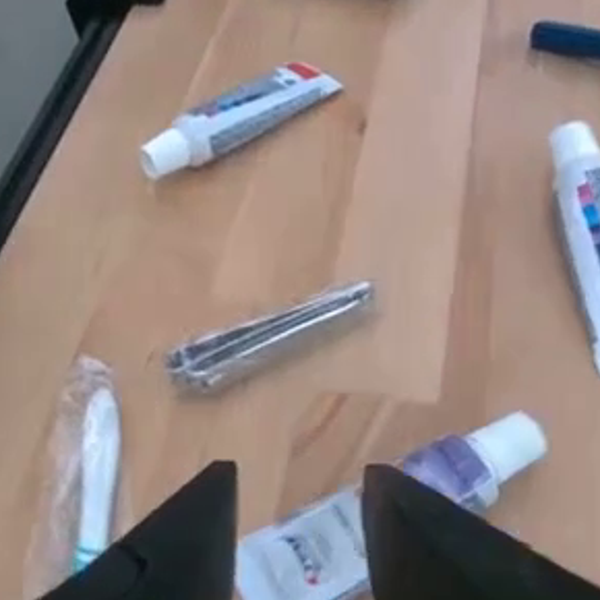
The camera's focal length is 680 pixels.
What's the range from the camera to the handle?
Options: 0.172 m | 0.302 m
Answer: 0.302 m
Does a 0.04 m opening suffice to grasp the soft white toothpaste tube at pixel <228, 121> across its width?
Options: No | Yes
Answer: Yes
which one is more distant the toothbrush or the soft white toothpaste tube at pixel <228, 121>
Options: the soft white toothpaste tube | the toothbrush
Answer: the soft white toothpaste tube
